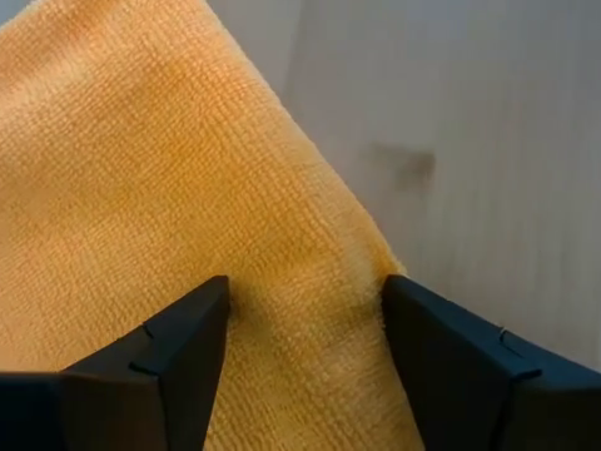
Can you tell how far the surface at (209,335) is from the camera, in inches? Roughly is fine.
It's roughly 3 inches from the lens.
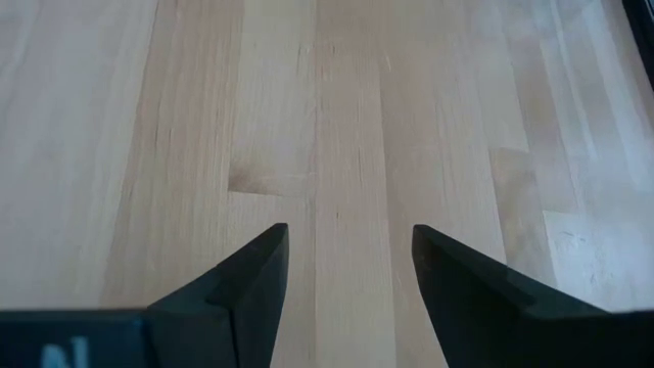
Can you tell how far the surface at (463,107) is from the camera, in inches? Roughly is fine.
It's roughly 10 inches from the lens.
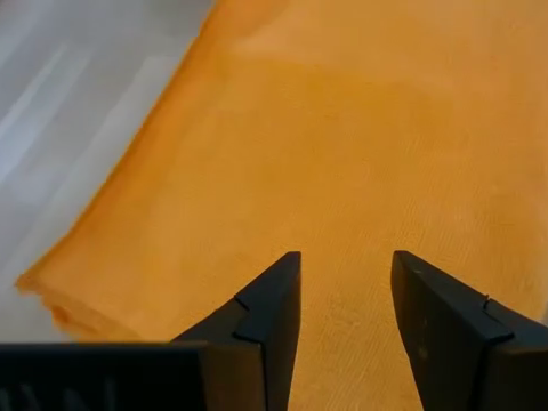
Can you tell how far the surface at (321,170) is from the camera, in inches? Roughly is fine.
It's roughly 7 inches from the lens.
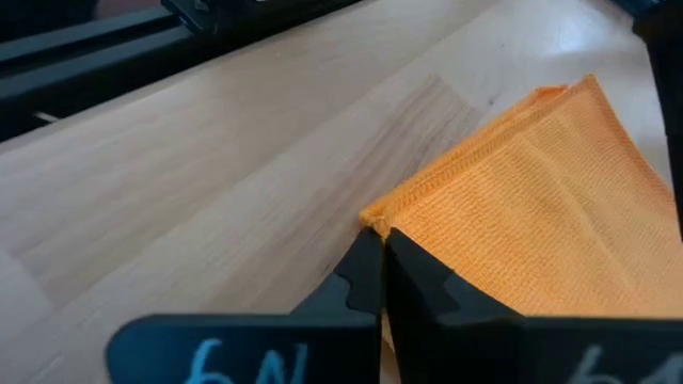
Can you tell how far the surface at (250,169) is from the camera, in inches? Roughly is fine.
It's roughly 5 inches from the lens.
